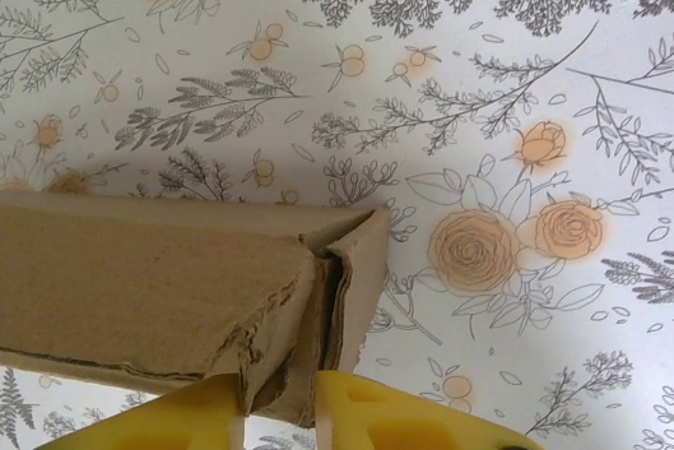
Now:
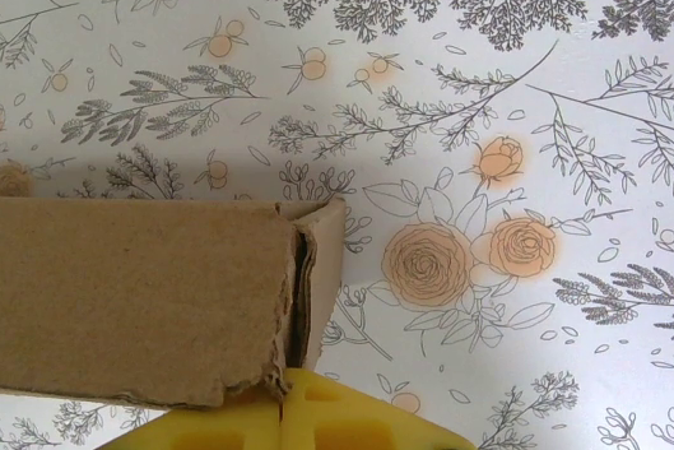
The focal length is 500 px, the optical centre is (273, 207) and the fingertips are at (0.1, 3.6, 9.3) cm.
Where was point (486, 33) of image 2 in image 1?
[523, 20]
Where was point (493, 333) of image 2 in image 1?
[542, 315]
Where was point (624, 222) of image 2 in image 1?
[673, 201]
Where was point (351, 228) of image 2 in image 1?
[395, 218]
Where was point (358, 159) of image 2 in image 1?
[400, 152]
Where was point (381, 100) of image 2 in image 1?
[420, 92]
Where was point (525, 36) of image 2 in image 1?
[563, 20]
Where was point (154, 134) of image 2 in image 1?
[202, 137]
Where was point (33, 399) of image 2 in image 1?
[99, 388]
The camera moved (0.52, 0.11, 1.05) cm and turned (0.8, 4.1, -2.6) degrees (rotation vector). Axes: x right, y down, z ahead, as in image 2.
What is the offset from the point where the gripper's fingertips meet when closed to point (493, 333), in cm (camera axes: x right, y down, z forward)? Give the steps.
In image 1: (542, 315)
Lens distortion: small
Corrected for the turn = (542, 315) rotated by (-0.8, -4.1, 2.6) degrees = (493, 329)
Shift in y = 329 − 333 = -4 px, too small to triangulate
Depth by eye ≈ 22.0 cm
Right of the camera = (x − centre x) × depth ÷ focal length = (493 − 273) × 22.0 ÷ 500 = 9.7 cm
Down from the camera = (y − centre y) × depth ÷ focal length = (333 − 207) × 22.0 ÷ 500 = 5.5 cm
From the fingertips = (right, down, depth) − fingertips = (9.7, 5.5, 22.0) − (0.1, 3.6, 9.3) = (9.6, 1.9, 12.7) cm
Between the fingers? no
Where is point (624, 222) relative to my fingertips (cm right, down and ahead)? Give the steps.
In image 1: (673, 201)
Lens distortion: small
Corrected for the turn = (673, 201) rotated by (-0.8, -4.1, 2.6) degrees = (617, 225)
Shift in x = 617 − 624 = -7 px, too small to triangulate
Depth by eye ≈ 20.8 cm
Right of the camera ≈ 14.8 cm
Down from the camera ≈ 0.6 cm
From the fingertips = (right, down, depth) − fingertips = (14.8, 0.6, 20.8) − (0.1, 3.6, 9.3) = (14.7, -3.0, 11.5) cm
Between the fingers? no
